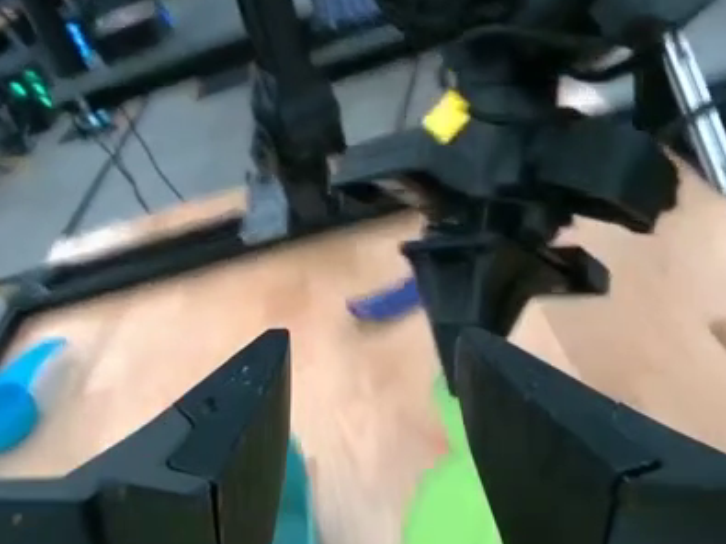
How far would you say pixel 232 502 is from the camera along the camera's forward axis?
0.065m

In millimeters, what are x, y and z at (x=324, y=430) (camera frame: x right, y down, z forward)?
(-29, 114, 430)

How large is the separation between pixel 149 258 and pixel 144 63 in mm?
421

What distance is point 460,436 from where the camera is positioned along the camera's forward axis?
1.310 feet

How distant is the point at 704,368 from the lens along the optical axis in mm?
395

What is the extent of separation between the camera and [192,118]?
357.8 cm

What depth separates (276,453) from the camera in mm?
88

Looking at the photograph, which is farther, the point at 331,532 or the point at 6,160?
the point at 6,160

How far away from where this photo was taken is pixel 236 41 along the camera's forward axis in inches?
35.64

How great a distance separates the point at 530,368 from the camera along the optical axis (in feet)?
0.289

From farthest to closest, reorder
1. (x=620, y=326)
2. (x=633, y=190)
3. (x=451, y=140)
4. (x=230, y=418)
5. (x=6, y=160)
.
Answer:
(x=6, y=160) > (x=620, y=326) > (x=451, y=140) > (x=633, y=190) > (x=230, y=418)

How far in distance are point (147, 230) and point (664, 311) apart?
56.8 centimetres

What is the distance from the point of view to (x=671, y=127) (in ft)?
1.918

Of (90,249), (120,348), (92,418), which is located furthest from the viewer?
(90,249)

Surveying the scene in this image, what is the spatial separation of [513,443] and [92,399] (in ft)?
1.695

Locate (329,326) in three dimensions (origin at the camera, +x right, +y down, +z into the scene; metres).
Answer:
(-0.030, 0.047, 0.518)

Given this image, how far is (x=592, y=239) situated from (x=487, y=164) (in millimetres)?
272

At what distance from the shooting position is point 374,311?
0.506 metres

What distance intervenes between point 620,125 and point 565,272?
8.6cm

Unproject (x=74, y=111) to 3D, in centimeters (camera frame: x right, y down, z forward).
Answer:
(-48.7, -27.1, 96.4)

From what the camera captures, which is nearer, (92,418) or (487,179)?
(487,179)

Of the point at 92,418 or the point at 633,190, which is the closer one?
the point at 633,190

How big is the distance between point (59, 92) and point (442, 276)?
0.887 meters
